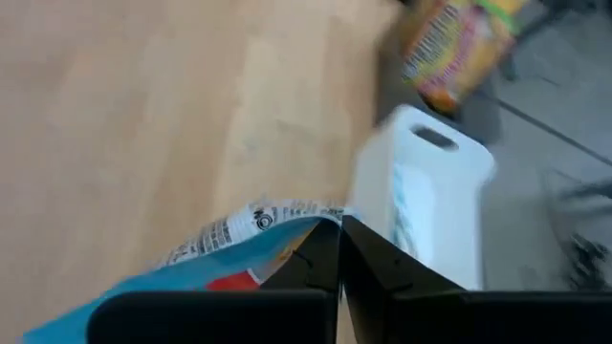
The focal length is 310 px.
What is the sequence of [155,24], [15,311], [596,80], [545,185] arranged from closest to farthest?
[15,311] < [155,24] < [545,185] < [596,80]

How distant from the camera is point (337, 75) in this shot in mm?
397

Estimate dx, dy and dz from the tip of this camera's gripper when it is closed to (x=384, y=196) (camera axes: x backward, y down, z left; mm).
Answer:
(-157, 1, -56)

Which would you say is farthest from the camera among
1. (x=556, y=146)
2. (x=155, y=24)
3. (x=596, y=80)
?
(x=596, y=80)

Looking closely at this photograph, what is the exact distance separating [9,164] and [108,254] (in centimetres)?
9.1

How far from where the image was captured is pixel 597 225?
2460 millimetres

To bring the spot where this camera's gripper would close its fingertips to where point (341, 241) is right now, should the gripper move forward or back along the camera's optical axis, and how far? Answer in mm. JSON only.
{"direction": "back", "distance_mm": 23}

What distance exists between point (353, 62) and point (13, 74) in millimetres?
349

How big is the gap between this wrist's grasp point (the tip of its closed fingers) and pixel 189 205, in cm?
18.8

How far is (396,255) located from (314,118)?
0.296 m

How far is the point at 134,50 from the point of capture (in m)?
0.282

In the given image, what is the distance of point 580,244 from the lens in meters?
2.251

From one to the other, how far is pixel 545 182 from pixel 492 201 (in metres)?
0.737

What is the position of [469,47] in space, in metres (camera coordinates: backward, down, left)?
(-0.395, -0.163, -0.208)

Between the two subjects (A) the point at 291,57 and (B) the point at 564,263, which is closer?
(A) the point at 291,57

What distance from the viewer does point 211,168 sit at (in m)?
0.281

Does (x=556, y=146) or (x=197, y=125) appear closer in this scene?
(x=197, y=125)

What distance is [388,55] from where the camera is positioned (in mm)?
398

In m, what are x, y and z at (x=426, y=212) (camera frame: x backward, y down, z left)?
(-0.388, 0.049, -0.149)

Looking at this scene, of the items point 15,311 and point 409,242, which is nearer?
point 15,311

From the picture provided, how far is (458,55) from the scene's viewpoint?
0.399 meters

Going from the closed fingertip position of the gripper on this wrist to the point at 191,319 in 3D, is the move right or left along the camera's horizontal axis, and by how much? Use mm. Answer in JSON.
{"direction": "left", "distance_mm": 24}

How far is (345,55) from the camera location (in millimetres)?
417

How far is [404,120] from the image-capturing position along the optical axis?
1.019ft

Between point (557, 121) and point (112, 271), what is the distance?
3.458 m

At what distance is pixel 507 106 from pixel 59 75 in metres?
2.807

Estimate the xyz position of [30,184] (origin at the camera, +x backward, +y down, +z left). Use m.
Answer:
(-0.215, 0.008, 0.195)
